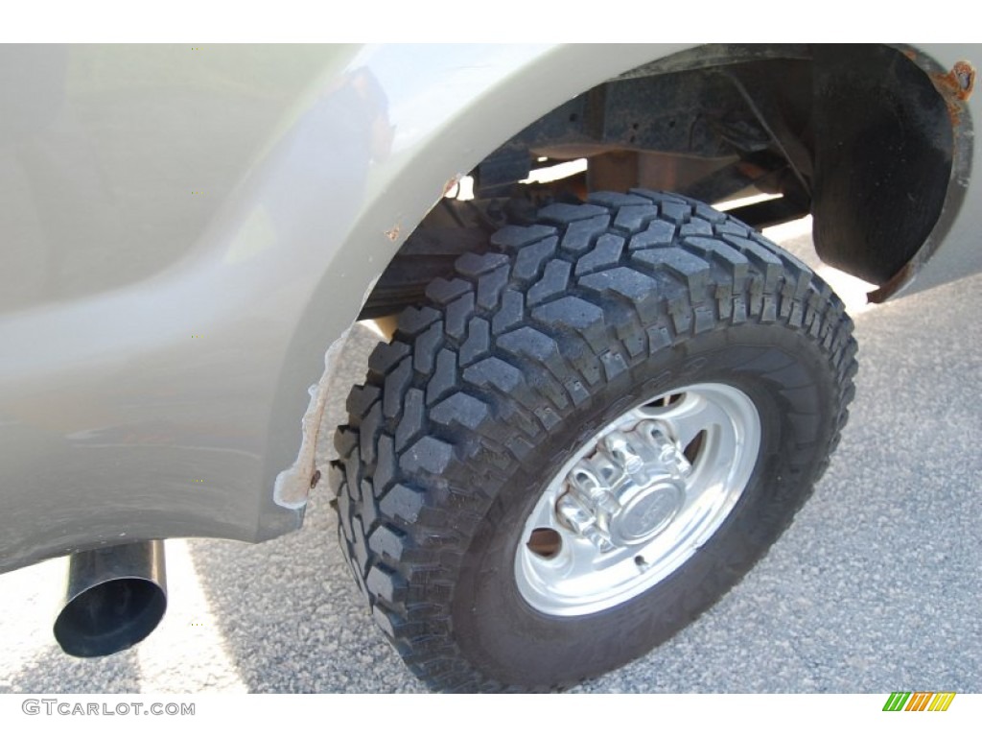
Which object is bigger overall: the wheel rim @ 639,499 or the wheel center cap @ 646,513?
The wheel rim.
